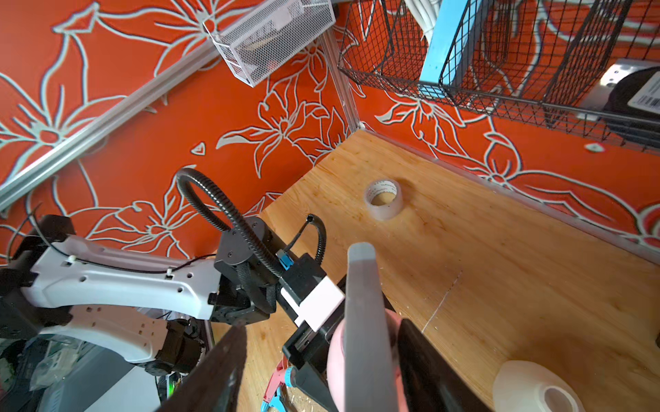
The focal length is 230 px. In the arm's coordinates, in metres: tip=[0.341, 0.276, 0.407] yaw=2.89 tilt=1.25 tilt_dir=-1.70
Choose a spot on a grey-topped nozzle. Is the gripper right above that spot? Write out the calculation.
Grey-topped nozzle: at (363, 313)
Spot straight below the gripper: (413, 410)
Error right in the picture ≈ 0.019 m (as if seen from straight overhead; perspective puts the point's pixel left of the landing spot)
Error up in the picture ≈ 0.004 m
Picture right, in the arm's axes = (cos(yaw), sin(yaw)) = (cos(2.89), sin(2.89)) = (-0.969, 0.249)
Picture up, in the arm's axes = (-sin(yaw), cos(yaw)) = (-0.249, -0.969)
Move = error right * picture right + error up * picture up = 0.019 * (-0.969, 0.249) + 0.004 * (-0.249, -0.969) = (-0.019, 0.001) m
Goal = tip + move = (0.341, 0.276) + (-0.019, 0.001) = (0.322, 0.277) m
Length of the move = sqrt((-0.019)^2 + 0.001^2) = 0.019 m
Lined up (within 0.02 m)? 0.019 < 0.02, so yes
